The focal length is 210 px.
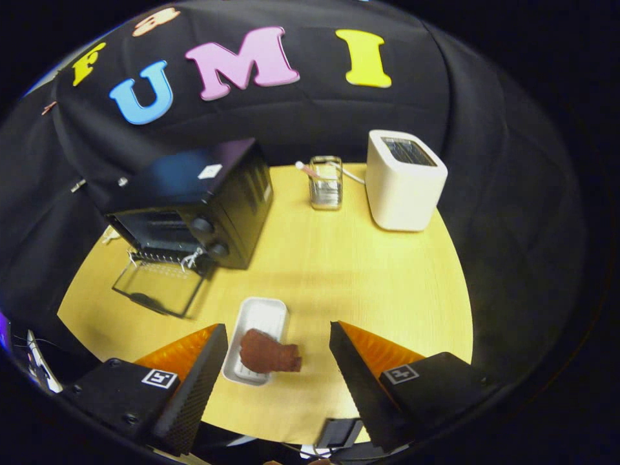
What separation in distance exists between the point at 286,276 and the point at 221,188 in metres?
0.205

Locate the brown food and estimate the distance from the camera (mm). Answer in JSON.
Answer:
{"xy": [268, 354], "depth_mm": 225}

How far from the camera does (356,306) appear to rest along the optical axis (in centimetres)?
31.5

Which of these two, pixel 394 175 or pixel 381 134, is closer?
pixel 394 175

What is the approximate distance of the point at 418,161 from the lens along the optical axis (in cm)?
36.8

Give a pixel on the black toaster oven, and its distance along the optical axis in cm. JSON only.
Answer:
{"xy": [197, 206], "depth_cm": 25.7}

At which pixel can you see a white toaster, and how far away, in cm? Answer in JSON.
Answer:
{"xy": [403, 181], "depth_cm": 31.9}

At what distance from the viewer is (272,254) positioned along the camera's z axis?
410 millimetres

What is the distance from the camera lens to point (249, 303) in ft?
0.982

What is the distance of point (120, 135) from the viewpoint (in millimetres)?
562

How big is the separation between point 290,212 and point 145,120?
2.568 ft

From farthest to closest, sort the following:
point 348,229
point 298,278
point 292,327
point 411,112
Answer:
point 411,112
point 348,229
point 298,278
point 292,327

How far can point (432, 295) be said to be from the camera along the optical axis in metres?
0.307

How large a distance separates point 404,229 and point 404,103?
0.562 metres

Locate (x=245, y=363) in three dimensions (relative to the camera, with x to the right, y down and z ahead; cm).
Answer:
(-7.6, 19.7, 21.6)

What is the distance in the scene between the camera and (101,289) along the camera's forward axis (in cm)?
37.4

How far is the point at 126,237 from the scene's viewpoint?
37.3 cm

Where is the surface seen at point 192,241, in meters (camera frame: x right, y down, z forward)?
(-0.263, 0.021, 0.423)

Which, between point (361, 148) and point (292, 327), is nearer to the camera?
point (292, 327)

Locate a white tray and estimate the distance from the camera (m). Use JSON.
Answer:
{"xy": [258, 322], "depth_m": 0.289}

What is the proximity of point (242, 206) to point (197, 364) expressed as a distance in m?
0.315

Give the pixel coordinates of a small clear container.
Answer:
(326, 183)
